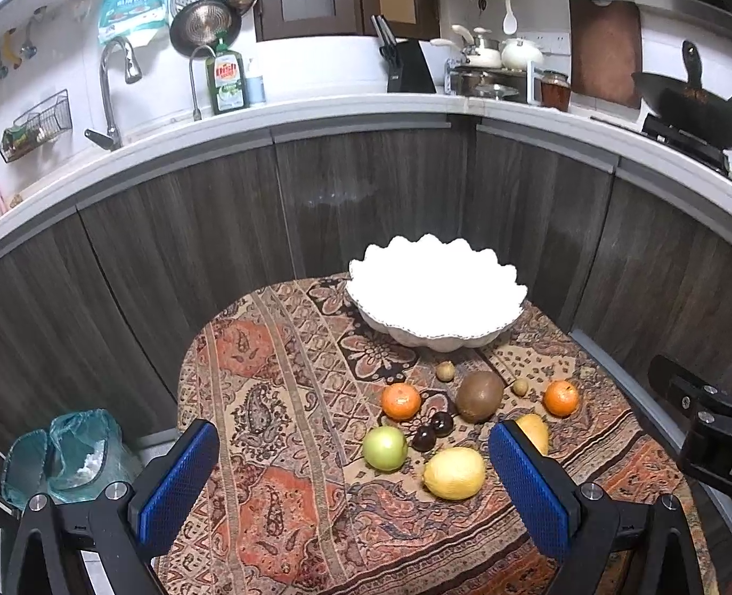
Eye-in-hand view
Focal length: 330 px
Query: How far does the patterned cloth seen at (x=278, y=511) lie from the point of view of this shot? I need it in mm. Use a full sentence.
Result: From where the picture was taken, the patterned cloth seen at (x=278, y=511) is about 273 mm away.
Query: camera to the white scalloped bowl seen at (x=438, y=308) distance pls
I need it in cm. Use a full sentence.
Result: In this image, the depth of the white scalloped bowl seen at (x=438, y=308) is roughly 53.7 cm.
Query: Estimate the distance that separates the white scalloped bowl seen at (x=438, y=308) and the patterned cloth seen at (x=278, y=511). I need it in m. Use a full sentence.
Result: The white scalloped bowl seen at (x=438, y=308) and the patterned cloth seen at (x=278, y=511) sit about 0.390 m from each other.
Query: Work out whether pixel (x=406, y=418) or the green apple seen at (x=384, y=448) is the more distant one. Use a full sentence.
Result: Comparing the green apple seen at (x=384, y=448) and pixel (x=406, y=418), the more distant object is pixel (x=406, y=418).
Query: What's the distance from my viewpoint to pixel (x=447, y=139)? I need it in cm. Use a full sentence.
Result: In this image, the depth of pixel (x=447, y=139) is roughly 68.0 cm.
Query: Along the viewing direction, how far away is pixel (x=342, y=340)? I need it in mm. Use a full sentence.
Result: The distance from the camera to pixel (x=342, y=340) is 492 mm.
